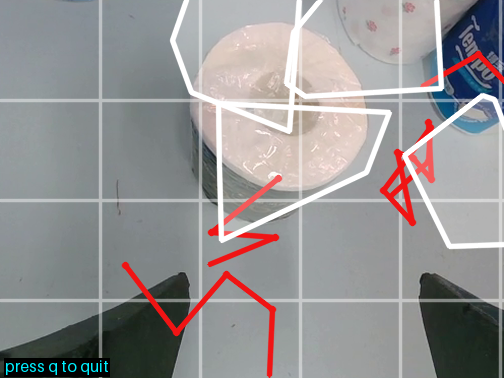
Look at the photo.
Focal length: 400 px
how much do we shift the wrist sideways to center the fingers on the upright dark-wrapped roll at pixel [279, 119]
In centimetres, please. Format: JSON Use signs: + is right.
{"right_cm": -1.3}
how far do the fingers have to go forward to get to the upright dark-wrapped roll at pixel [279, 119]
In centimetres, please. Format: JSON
{"result_cm": 10.5}
